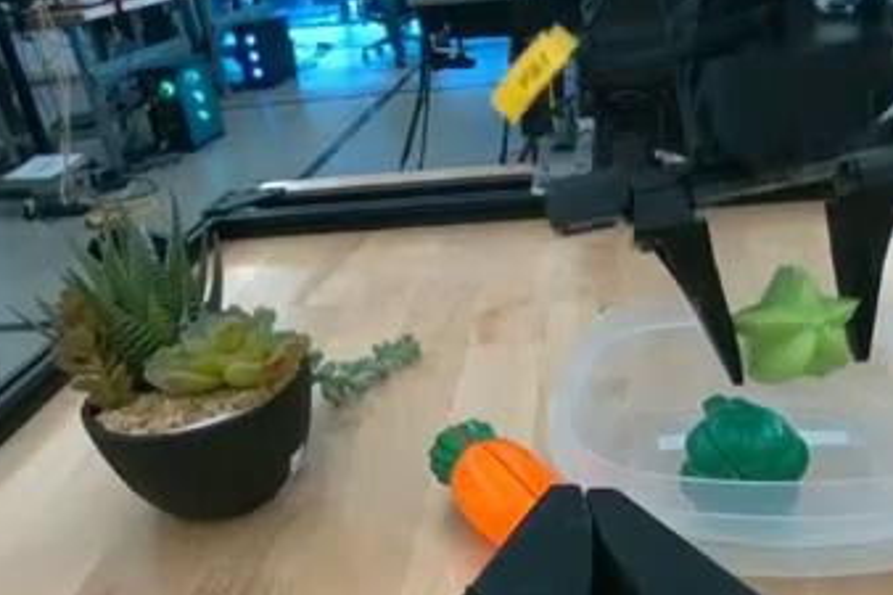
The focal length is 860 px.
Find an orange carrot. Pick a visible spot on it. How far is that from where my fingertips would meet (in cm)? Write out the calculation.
Where the fingertips would meet: pixel (593, 534), depth ≈ 11.0 cm
Orange carrot: pixel (495, 479), depth ≈ 34.4 cm
Forward = object depth − fingertip depth = 34.4 − 11.0 = 23.4 cm
Right of the fingertips ≈ -1.8 cm
Down from the fingertips ≈ 1.9 cm
Distance = √(forward² + right² + down²) = √(23.4² + (-1.8)² + 1.9²) = 23.5 cm
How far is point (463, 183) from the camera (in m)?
0.787
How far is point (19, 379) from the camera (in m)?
0.523
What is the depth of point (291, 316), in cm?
60.2
